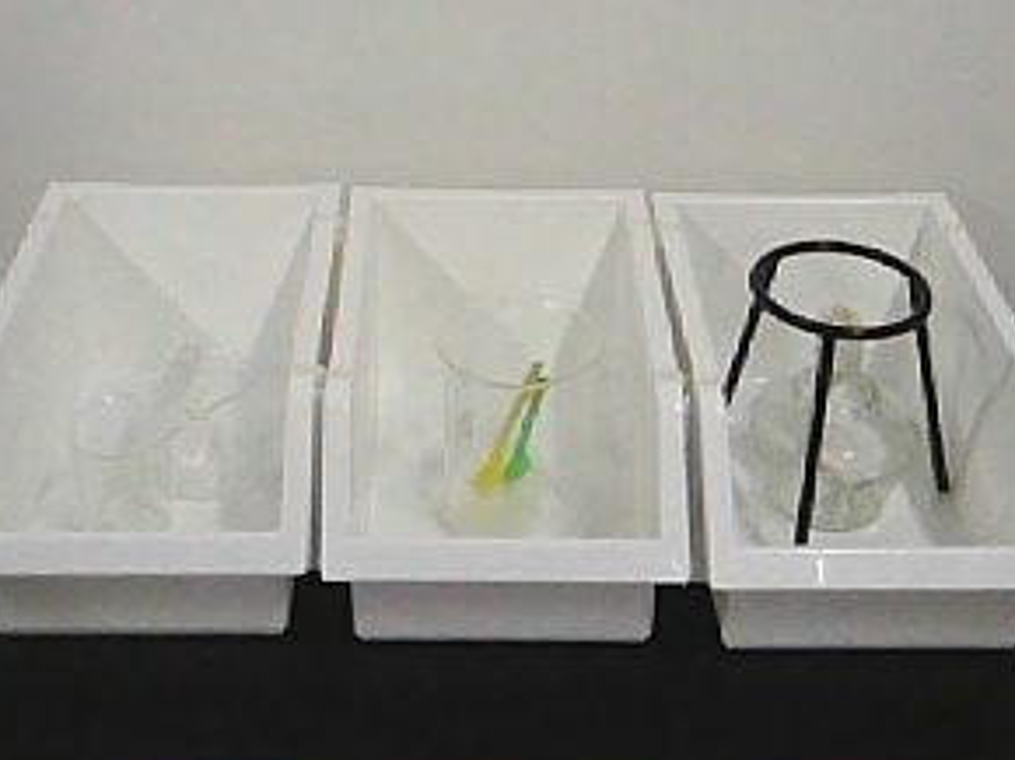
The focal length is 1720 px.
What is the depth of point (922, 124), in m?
0.95
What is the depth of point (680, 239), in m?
0.88
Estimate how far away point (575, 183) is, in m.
0.96
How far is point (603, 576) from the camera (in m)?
0.72
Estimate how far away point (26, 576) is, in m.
0.73
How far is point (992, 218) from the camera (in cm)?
97.1
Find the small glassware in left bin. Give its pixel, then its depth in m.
(155, 457), 0.828 m
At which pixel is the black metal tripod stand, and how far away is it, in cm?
(761, 306), 90.2 cm
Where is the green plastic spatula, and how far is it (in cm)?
(523, 457), 83.7 cm
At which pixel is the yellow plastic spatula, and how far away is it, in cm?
(491, 471), 83.3 cm
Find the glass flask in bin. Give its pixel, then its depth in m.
(855, 485), 0.831 m
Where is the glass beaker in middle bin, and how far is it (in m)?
(512, 453), 0.819 m
